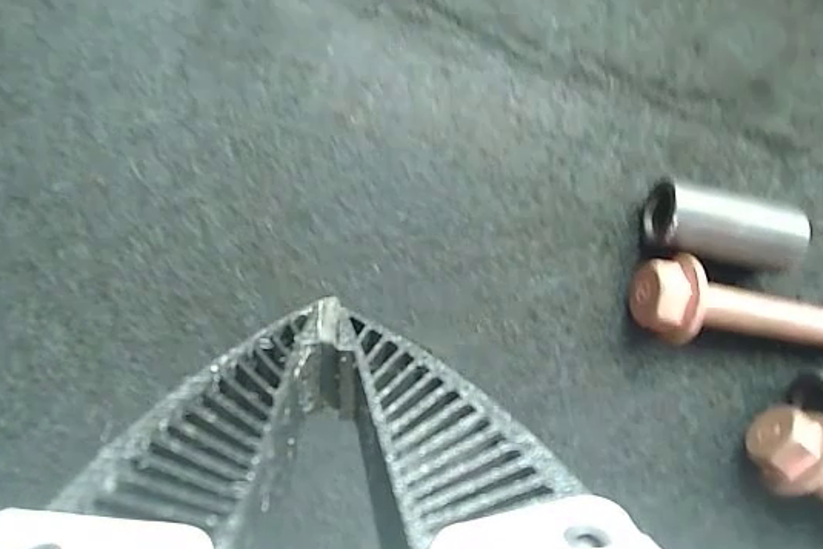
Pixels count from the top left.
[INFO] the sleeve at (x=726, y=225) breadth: 0.018m.
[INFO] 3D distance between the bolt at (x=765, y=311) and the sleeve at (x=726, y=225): 0.023m.
